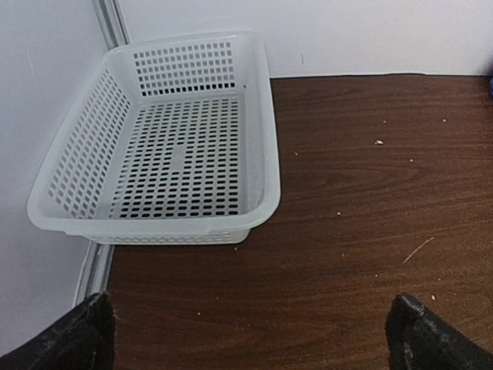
For alignment with the white perforated basket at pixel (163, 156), would you move the gripper left or right?

left

Estimate how much forward motion is left before the fingertips draw even with the white perforated basket. Report lengths in mm.

356 millimetres

